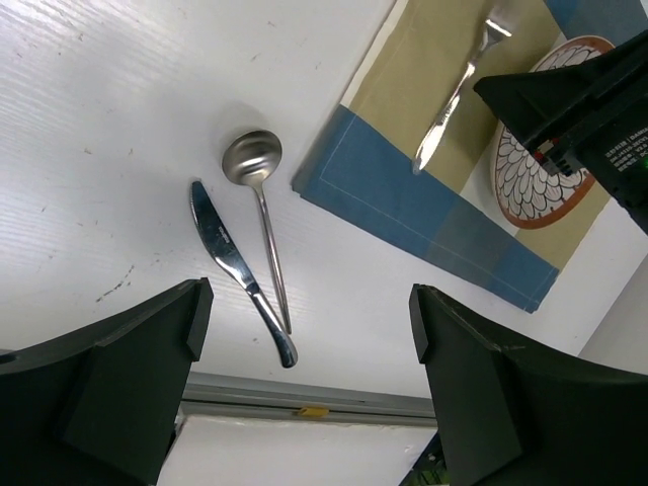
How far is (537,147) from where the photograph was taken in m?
0.300

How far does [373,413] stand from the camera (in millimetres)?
537

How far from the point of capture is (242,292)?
362 mm

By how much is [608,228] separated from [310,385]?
0.531 metres

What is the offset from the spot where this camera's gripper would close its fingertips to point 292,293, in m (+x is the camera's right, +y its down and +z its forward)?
(-0.025, 0.029, 0.239)

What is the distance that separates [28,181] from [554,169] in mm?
378

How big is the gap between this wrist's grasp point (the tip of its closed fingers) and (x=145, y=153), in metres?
0.194

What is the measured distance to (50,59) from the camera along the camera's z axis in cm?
23.4

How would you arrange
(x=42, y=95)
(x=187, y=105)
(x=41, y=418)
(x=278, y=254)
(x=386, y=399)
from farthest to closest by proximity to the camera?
(x=386, y=399) > (x=278, y=254) > (x=187, y=105) > (x=42, y=95) > (x=41, y=418)

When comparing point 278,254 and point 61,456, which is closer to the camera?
point 61,456

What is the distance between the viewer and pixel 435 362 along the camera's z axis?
0.410 feet

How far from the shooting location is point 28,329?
28.9 cm

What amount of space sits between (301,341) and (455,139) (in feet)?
0.860

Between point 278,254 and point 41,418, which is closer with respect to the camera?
point 41,418

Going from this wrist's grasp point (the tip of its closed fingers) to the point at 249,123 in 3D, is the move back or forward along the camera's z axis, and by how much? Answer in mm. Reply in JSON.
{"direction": "forward", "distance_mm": 154}

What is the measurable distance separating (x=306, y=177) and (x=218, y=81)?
10.3cm

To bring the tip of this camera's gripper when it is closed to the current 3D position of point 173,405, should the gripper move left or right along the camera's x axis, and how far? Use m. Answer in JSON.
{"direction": "left", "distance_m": 0.041}

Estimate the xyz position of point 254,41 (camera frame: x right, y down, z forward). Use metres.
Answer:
(-0.049, -0.146, 0.281)

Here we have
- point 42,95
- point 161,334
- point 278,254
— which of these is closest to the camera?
point 161,334

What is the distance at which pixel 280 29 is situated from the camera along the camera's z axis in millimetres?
286

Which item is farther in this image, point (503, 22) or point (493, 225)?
point (493, 225)

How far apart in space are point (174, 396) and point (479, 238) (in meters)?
0.433

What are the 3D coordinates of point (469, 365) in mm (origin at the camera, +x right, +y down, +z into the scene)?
(35, 29, 96)

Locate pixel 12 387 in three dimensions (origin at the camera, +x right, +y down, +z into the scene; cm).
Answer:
(-4.8, 2.2, 6.0)

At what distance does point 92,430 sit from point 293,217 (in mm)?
281

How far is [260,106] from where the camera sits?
0.302m

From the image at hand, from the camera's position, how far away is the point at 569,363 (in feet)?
0.248
